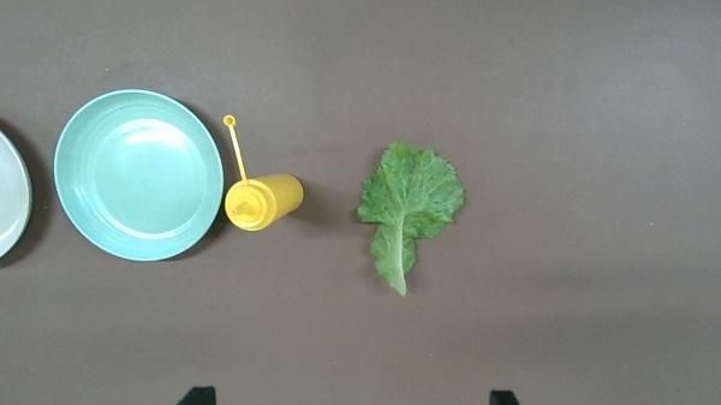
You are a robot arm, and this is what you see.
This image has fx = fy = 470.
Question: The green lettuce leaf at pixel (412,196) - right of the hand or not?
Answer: Yes.

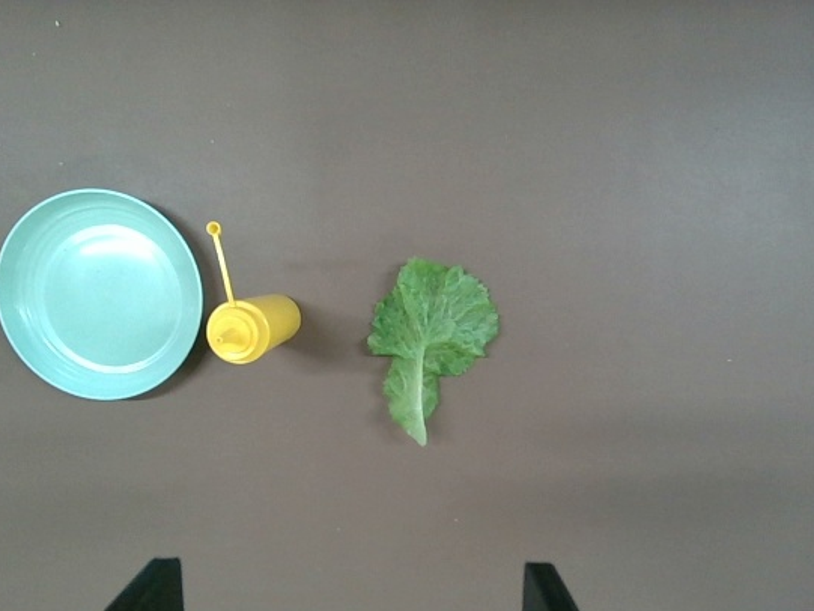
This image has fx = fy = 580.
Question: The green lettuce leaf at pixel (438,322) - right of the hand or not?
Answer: Yes.

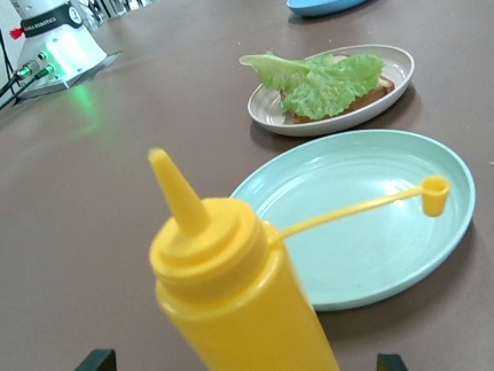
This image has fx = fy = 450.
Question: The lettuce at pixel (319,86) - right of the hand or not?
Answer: Yes.

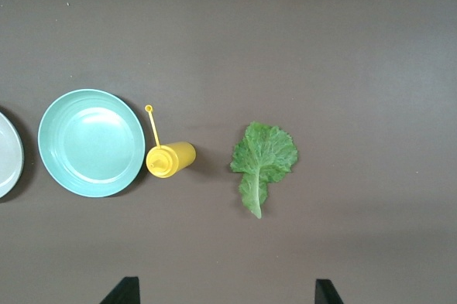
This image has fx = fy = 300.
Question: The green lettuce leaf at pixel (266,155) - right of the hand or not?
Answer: Yes.

